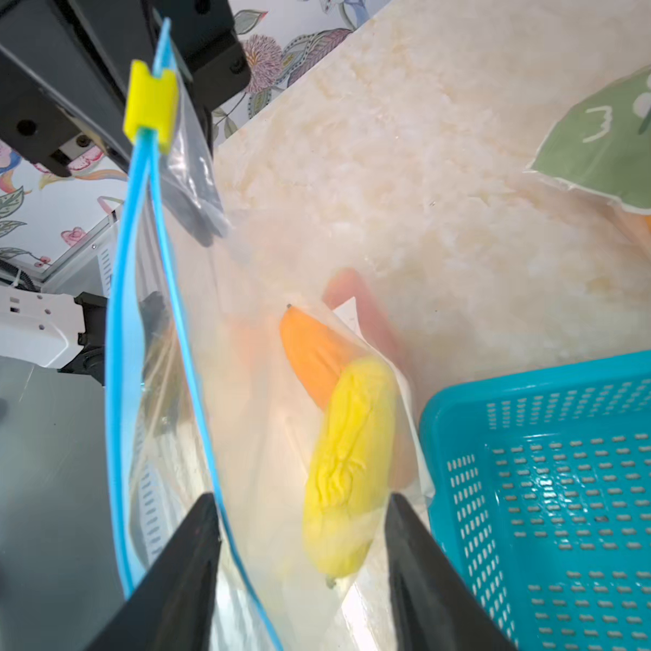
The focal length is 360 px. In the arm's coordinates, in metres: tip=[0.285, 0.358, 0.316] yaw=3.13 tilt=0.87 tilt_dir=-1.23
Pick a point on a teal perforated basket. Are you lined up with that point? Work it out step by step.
Teal perforated basket: pixel (631, 525)
Where the gripper would land if it went straight down: (425, 467)
Gap right in the image ≈ 0.149 m
Gap up in the image ≈ -0.036 m
Image right, in the arm's axes = (cos(yaw), sin(yaw)) = (cos(3.13), sin(3.13)) = (-1.000, 0.012)
Image up, in the arm's axes = (-sin(yaw), cos(yaw)) = (-0.012, -1.000)
Move = gap right × image right + gap up × image up = 0.149 × (-1.000, 0.012) + (-0.036) × (-0.012, -1.000) = (-0.149, 0.038) m
Goal = tip + move = (0.285, 0.358) + (-0.149, 0.038) = (0.136, 0.396) m
Length of the move = √((-0.149)² + 0.038²) = 0.154 m
Lined up (within 0.02 m)? 0.154 ≥ 0.02, so no
